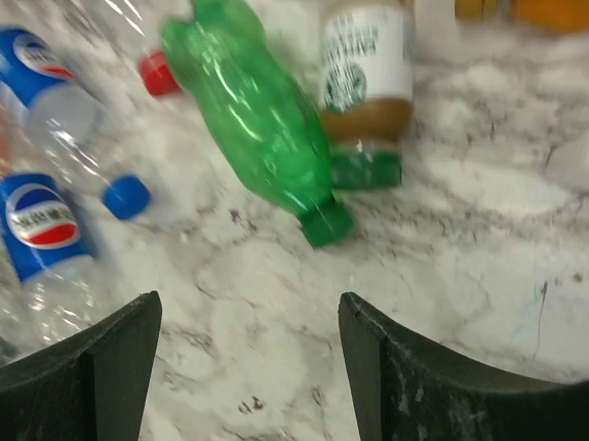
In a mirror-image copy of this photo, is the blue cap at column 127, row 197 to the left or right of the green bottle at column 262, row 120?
right

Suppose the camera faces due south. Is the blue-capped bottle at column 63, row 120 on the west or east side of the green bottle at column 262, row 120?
east

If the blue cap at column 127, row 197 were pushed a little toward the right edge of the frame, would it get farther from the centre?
no

